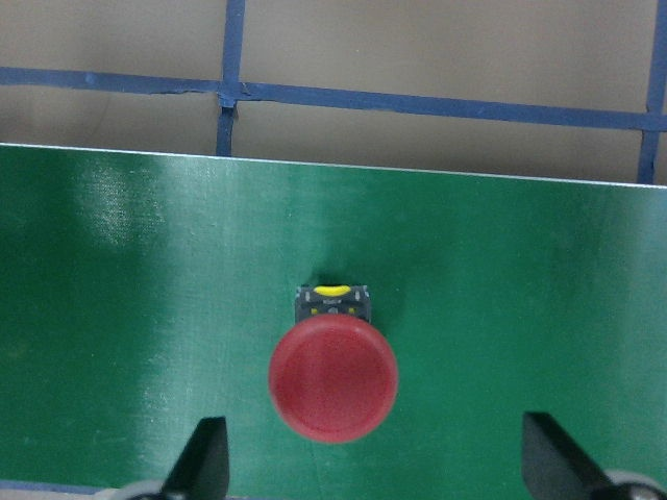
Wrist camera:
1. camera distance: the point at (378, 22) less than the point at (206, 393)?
no
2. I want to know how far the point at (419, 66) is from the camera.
27.4 cm
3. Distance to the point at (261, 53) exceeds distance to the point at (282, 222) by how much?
6.0 cm
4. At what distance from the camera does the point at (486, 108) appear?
27.6 cm
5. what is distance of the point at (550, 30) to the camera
27.3 cm
